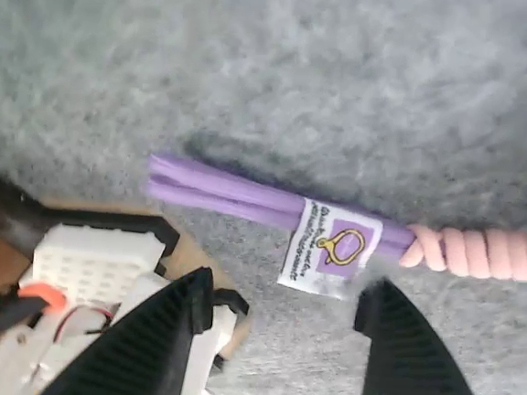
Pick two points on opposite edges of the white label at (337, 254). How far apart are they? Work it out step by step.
Real size ~ 2.7 cm
Edges: (291, 239), (365, 263)
Apparent size = sqrt((365 - 291)**2 + (263 - 239)**2) = 78 px
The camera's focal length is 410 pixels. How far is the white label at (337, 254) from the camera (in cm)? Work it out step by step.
Depth = focal length * real size / apparent size = 410 * 2.7 / 78 = 14.2 cm
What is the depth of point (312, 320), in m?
0.194
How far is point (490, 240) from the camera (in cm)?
13.7
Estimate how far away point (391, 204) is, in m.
0.139
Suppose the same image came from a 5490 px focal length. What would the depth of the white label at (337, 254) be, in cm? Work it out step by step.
Depth = focal length * real size / apparent size = 5490 * 2.7 / 78 = 190.0 cm
